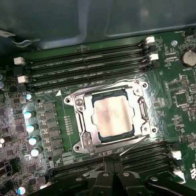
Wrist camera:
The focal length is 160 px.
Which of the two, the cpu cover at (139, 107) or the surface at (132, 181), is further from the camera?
The cpu cover at (139, 107)
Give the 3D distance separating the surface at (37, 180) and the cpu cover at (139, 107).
About 14.3 cm
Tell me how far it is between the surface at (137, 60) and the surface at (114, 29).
About 4.5 cm
